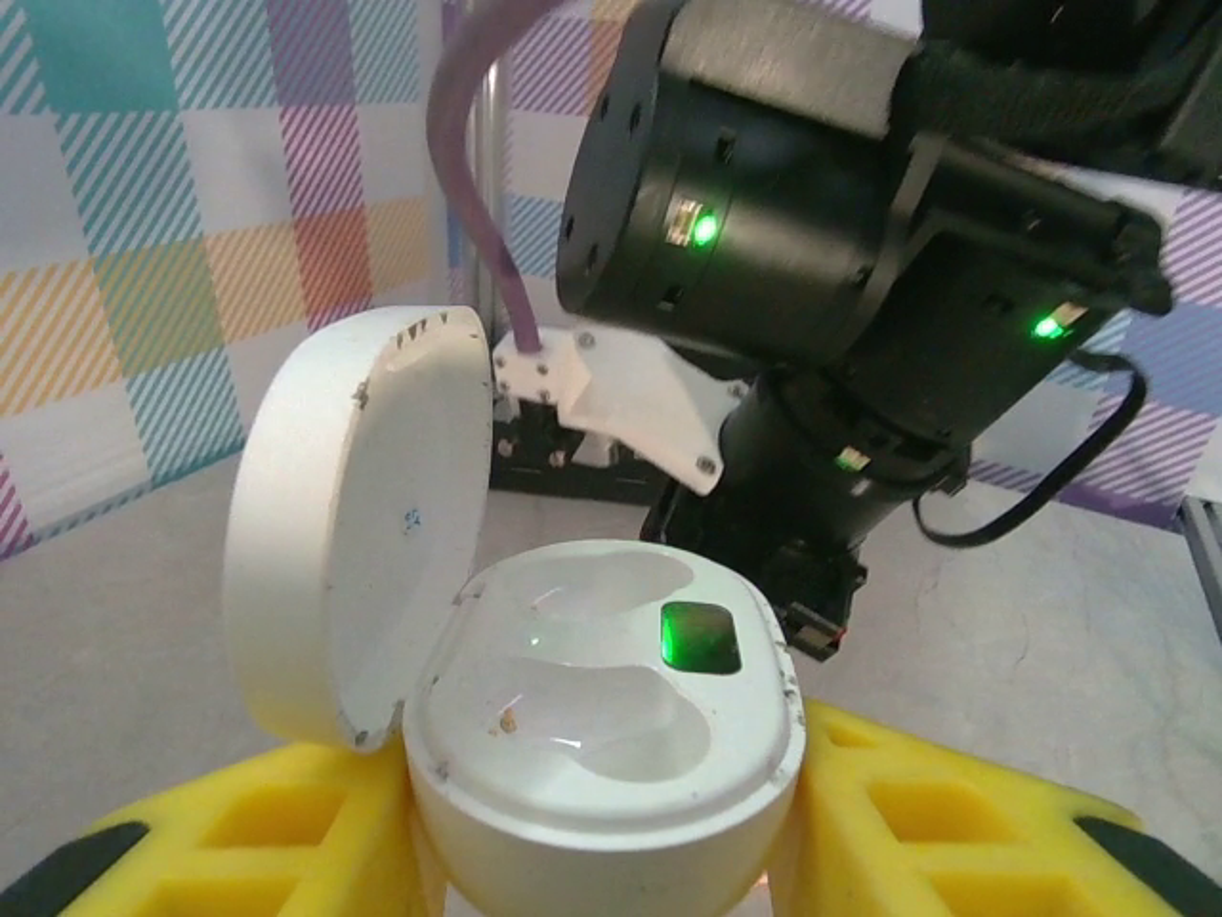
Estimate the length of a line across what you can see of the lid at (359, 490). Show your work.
True size ≈ 3.9 cm
Endpoints: (321, 742), (388, 308)
Size in pixels = √((388 − 321)² + (742 − 308)²) = 439 px
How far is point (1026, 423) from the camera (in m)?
0.689
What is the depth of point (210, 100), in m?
0.548
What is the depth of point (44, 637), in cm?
41.7
